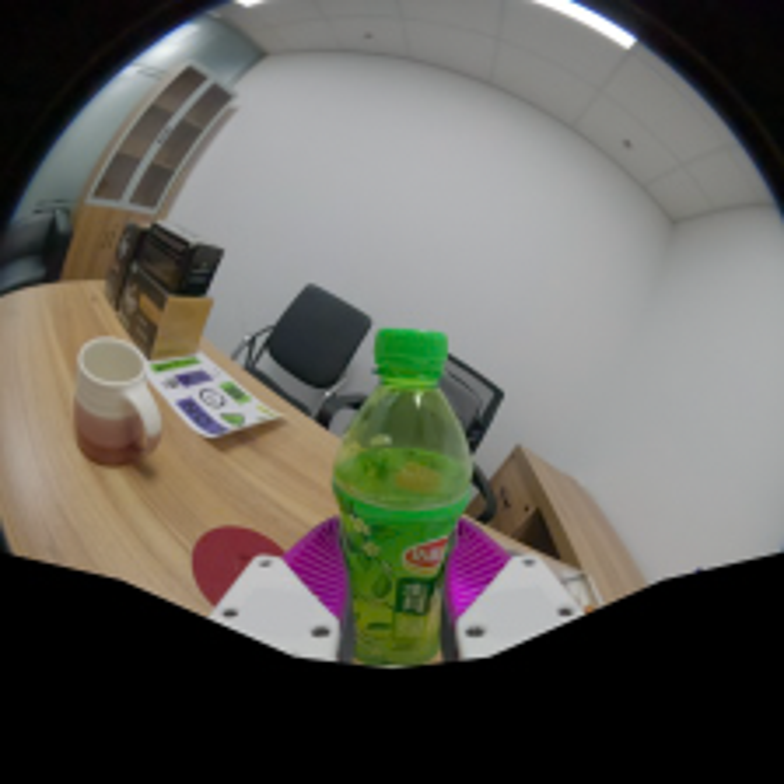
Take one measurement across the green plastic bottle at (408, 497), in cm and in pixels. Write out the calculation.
Actual span ≈ 4.3 cm
Opposite edges: (337, 497), (467, 497)
Span in pixels = 467 − 337 = 130 px
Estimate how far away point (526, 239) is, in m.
1.333
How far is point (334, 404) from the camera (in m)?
0.930
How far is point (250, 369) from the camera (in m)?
1.350
